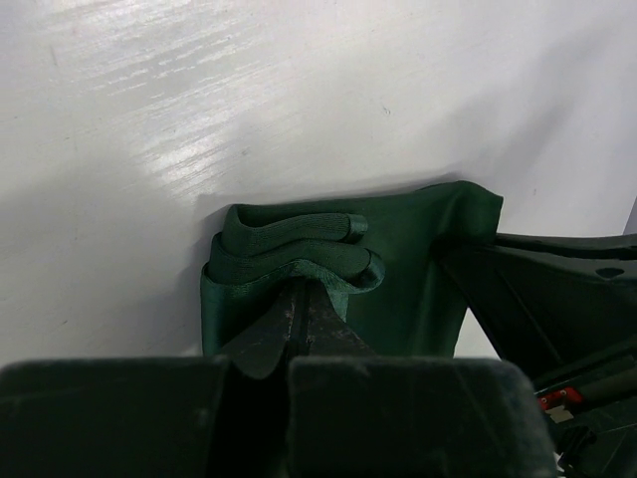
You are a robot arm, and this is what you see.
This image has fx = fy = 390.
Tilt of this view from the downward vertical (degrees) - 47 degrees
